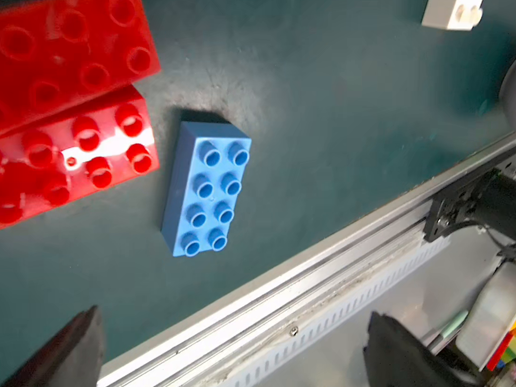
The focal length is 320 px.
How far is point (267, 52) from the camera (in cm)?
16.5
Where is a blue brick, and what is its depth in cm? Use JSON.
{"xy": [213, 146], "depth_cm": 14.6}
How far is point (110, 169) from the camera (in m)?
0.121
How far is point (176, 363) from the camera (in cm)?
23.2
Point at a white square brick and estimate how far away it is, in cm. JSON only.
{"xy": [454, 12], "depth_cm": 20.5}
